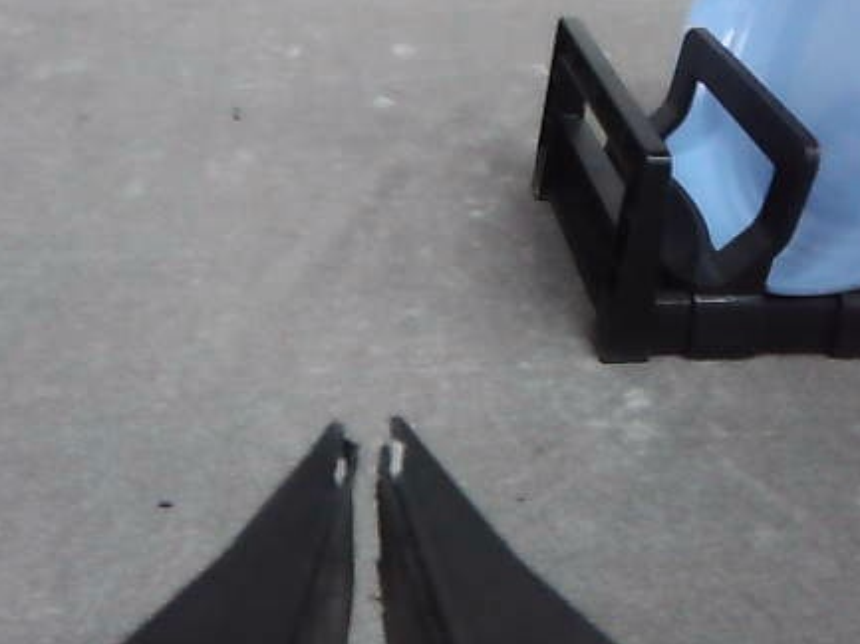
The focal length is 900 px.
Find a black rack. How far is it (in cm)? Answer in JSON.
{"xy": [670, 295], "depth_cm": 30.8}
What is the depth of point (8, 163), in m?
0.415
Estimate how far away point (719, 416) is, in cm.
29.0
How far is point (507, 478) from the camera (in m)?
0.267
